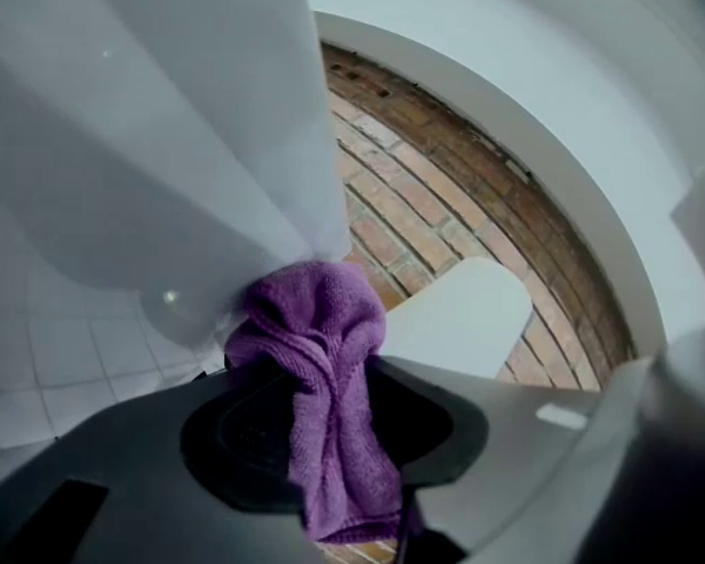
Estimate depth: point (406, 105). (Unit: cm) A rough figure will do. 40cm
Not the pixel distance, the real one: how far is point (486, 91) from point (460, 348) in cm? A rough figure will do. 45cm
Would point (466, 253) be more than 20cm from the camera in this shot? yes
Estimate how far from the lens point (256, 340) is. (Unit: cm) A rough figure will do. 8cm
